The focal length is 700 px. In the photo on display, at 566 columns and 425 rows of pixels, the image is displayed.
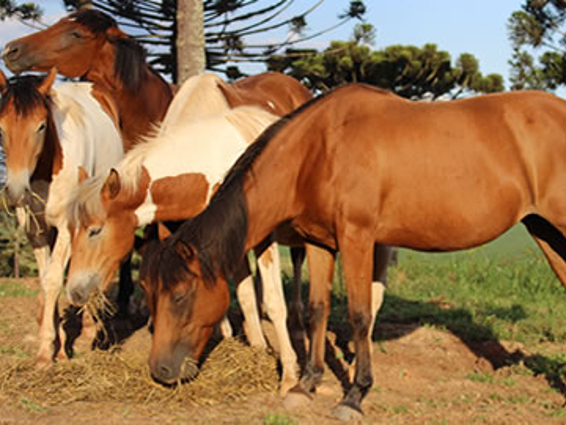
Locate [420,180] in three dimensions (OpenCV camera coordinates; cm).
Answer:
(86, -20, 434)

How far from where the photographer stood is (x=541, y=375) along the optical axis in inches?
207

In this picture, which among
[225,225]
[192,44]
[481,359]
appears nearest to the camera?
[225,225]

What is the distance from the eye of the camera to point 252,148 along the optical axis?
173 inches

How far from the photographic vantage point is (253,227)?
428 centimetres

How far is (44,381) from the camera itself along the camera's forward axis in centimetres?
453

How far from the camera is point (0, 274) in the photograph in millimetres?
17796

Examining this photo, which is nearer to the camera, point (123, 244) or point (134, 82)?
point (123, 244)

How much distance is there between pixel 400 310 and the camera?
7.66 metres

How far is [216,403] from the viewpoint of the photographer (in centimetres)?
429

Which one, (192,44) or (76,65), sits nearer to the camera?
(76,65)

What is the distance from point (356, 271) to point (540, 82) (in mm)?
11171

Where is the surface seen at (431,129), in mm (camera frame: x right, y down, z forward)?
(951, -528, 4437)

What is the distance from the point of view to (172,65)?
1304cm

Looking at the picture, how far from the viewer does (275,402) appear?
4418 millimetres

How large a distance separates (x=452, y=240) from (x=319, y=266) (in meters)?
0.88

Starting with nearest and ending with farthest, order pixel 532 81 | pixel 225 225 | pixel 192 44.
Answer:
1. pixel 225 225
2. pixel 192 44
3. pixel 532 81

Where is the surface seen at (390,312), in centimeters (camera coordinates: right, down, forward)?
(117, 108, 754)

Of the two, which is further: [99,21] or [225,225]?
[99,21]

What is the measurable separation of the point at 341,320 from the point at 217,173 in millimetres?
2782

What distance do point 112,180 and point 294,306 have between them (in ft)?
7.80

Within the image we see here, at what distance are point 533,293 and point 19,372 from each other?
6534mm

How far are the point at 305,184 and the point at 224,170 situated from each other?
0.78 meters
